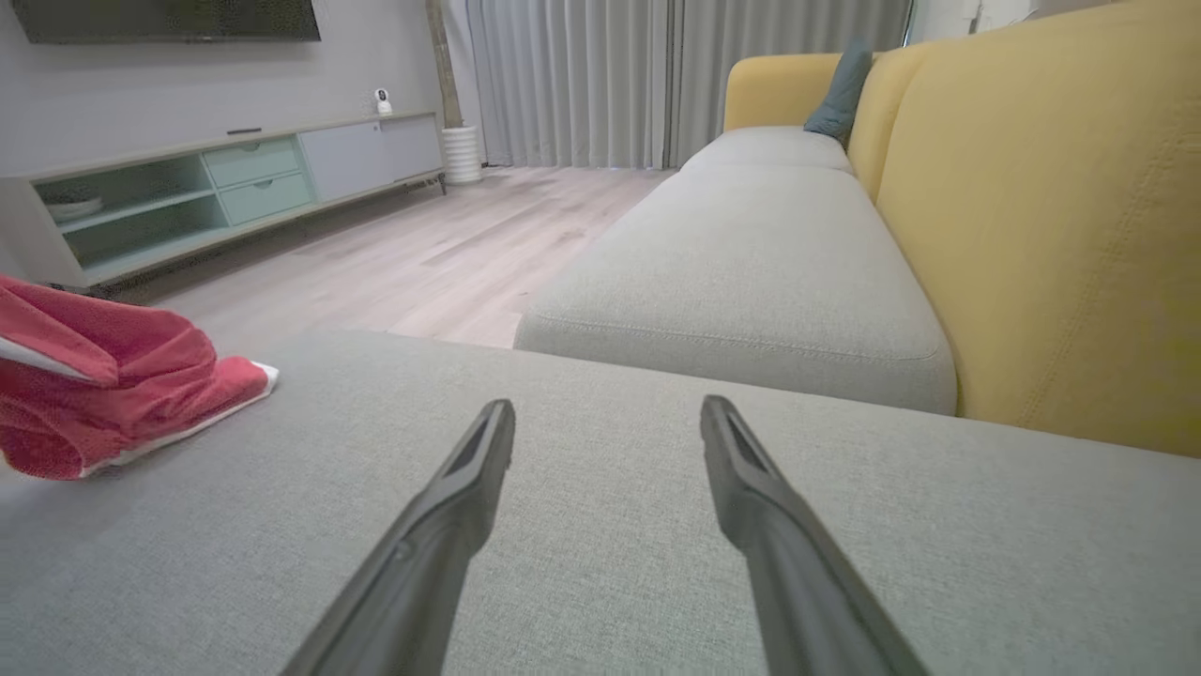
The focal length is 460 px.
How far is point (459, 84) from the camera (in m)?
3.389
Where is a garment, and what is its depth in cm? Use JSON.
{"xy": [112, 376], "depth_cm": 31.5}
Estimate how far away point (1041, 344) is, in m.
0.418
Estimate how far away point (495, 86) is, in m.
3.693
